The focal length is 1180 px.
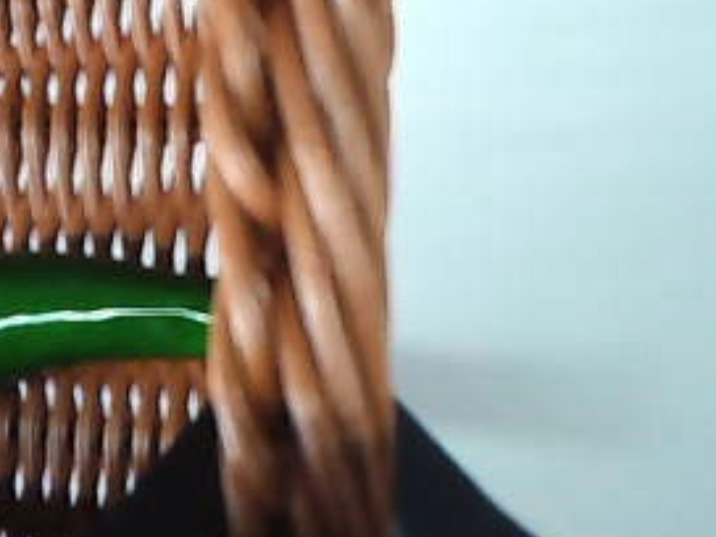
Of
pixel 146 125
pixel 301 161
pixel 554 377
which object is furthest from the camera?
pixel 554 377

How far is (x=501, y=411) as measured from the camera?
233 mm

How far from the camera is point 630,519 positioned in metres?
0.220

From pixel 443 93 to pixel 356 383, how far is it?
0.161 metres

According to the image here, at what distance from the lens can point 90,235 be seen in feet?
0.588

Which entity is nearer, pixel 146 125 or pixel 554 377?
pixel 146 125

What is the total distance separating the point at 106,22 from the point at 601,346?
110mm

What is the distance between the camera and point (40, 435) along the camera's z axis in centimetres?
18.7

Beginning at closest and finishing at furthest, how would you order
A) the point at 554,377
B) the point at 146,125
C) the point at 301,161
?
the point at 301,161 < the point at 146,125 < the point at 554,377

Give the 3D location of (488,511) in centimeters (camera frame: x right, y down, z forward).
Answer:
(1.1, 2.0, 10.0)

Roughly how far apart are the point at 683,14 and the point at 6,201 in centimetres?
13.3

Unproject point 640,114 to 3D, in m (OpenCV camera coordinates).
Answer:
(0.055, -0.030, 0.231)

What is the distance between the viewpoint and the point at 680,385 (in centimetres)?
22.0

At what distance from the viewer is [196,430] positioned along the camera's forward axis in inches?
4.45

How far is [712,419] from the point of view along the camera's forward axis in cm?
21.7

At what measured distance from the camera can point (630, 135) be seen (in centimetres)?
23.1

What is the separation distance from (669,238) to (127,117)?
106 mm

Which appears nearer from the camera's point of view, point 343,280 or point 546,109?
point 343,280

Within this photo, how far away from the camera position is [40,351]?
16.2 centimetres

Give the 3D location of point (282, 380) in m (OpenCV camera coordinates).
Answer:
(-0.006, 0.009, 0.095)

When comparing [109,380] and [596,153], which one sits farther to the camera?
[596,153]

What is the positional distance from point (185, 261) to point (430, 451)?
0.071 metres

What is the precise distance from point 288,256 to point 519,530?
0.093 ft
